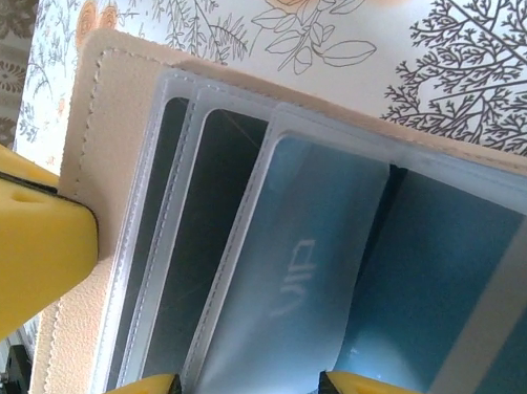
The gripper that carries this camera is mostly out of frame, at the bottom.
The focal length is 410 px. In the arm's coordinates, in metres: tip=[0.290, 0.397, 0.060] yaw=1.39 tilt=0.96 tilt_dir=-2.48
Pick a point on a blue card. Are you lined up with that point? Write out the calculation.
Blue card: at (444, 288)
Spot straight below the gripper: (352, 367)
Offset right in the picture ≈ 0.029 m
Offset up in the picture ≈ 0.023 m
Picture right, in the arm's axes = (cos(yaw), sin(yaw)) = (cos(1.39), sin(1.39)) = (0.180, 0.984)
Picture up, in the arm's axes = (-sin(yaw), cos(yaw)) = (-0.984, 0.180)
Move = offset right × picture right + offset up × picture up = 0.029 × (0.180, 0.984) + 0.023 × (-0.984, 0.180) = (-0.017, 0.033) m
New position = tip + move = (0.290, 0.397) + (-0.017, 0.033) = (0.273, 0.430) m
Distance to move = √((-0.017)² + 0.033²) = 0.037 m
Lined up (within 0.02 m)? 0.037 ≥ 0.02, so no
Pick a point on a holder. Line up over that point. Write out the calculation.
Holder: at (113, 121)
Spot straight below the gripper: (352, 367)
Offset right in the picture ≈ -0.004 m
Offset up in the picture ≈ 0.057 m
Picture right, in the arm's axes = (cos(yaw), sin(yaw)) = (cos(1.39), sin(1.39)) = (0.180, 0.984)
Picture up, in the arm's axes = (-sin(yaw), cos(yaw)) = (-0.984, 0.180)
Move = offset right × picture right + offset up × picture up = -0.004 × (0.180, 0.984) + 0.057 × (-0.984, 0.180) = (-0.057, 0.006) m
New position = tip + move = (0.290, 0.397) + (-0.057, 0.006) = (0.233, 0.403) m
Distance to move = √((-0.057)² + 0.006²) = 0.057 m
Lined up before the move (within 0.02 m)? 0.057 ≥ 0.02, so no
